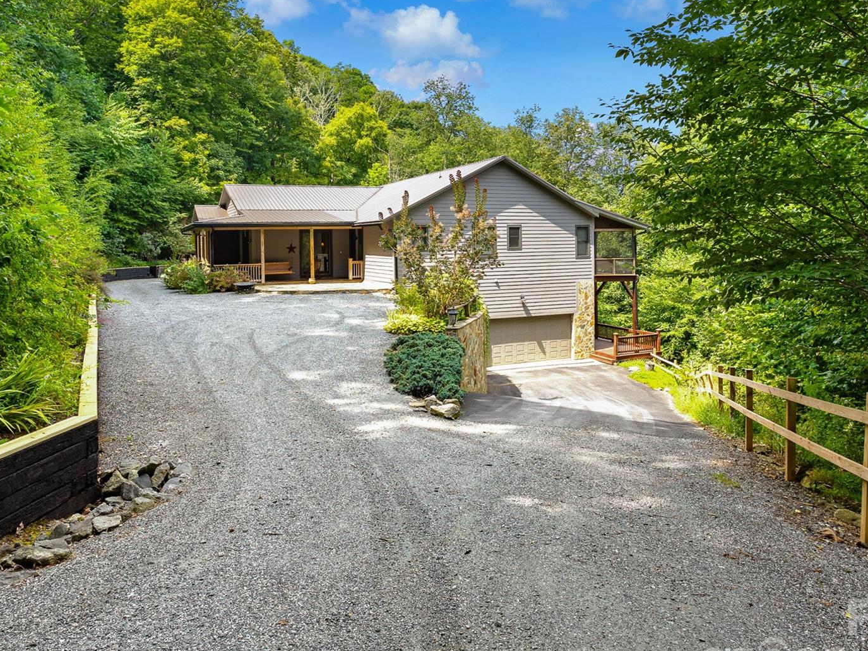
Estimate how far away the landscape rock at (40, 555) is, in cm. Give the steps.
Opposite edges: (10, 560), (71, 550)
Physical size ≈ 35.5 cm
Size in pixels = √((71 - 10)² + (560 - 550)²) = 62 px
Focal length ≈ 530 px
Depth = focal length · physical size / size in pixels = 530 · 35.5 / 62 = 303.5 cm
